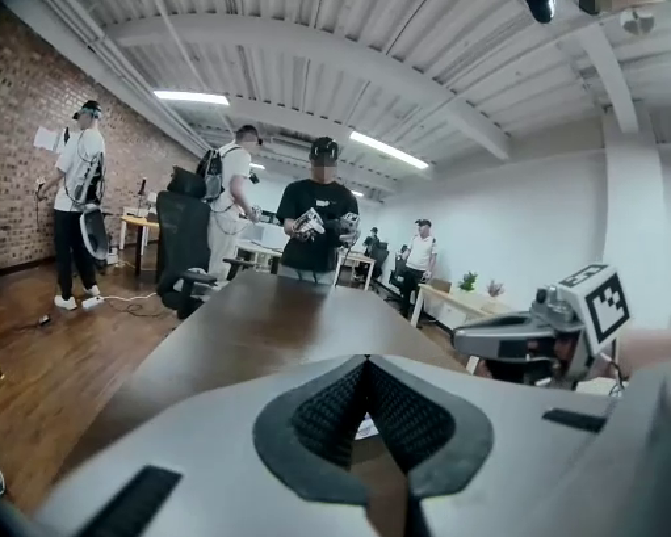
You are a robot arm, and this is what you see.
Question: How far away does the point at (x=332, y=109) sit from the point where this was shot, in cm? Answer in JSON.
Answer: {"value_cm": 255.3}

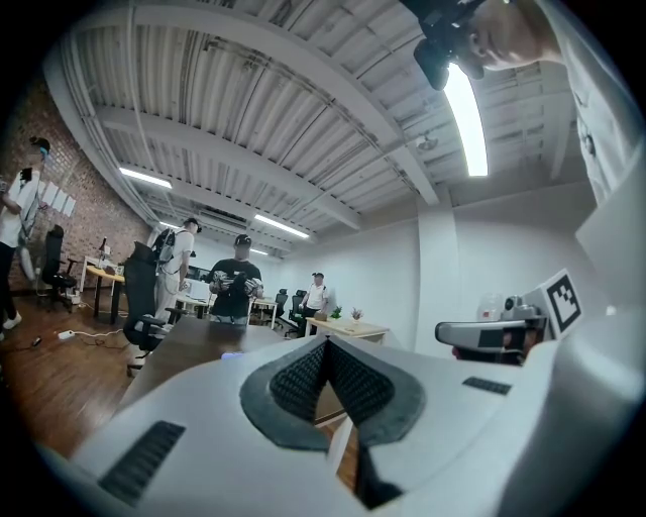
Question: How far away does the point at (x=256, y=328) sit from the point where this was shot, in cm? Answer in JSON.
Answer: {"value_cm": 126.5}

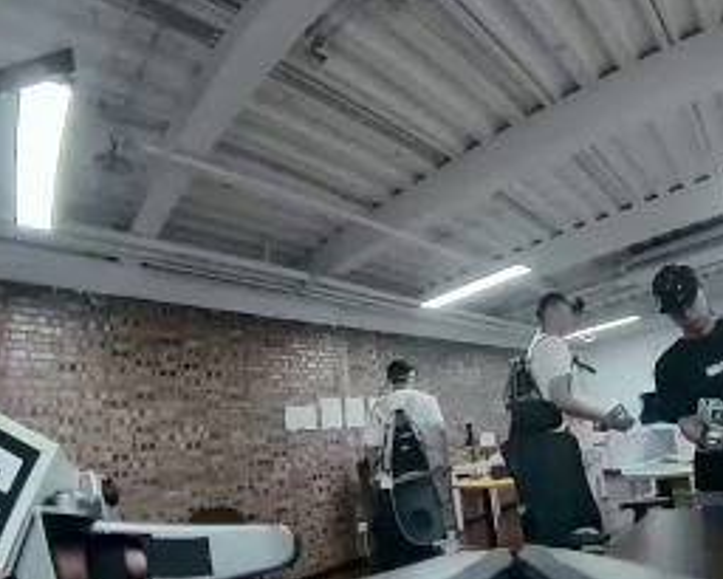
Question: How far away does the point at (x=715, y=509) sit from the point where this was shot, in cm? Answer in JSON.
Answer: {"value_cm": 90.0}

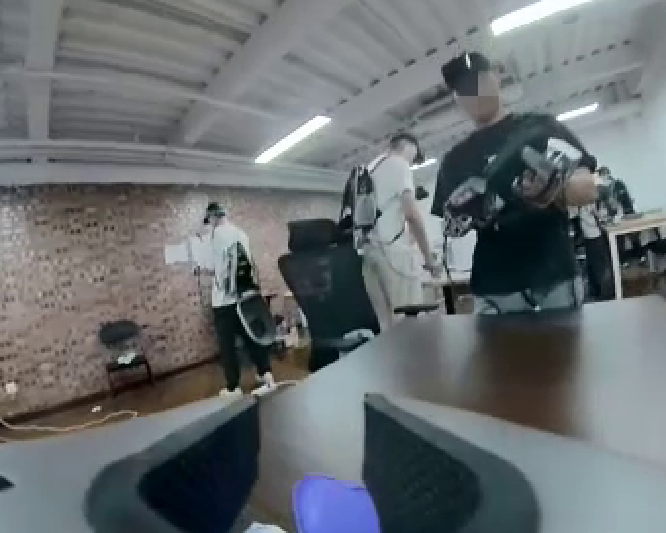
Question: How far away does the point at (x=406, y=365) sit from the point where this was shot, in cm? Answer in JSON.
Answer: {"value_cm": 64.9}

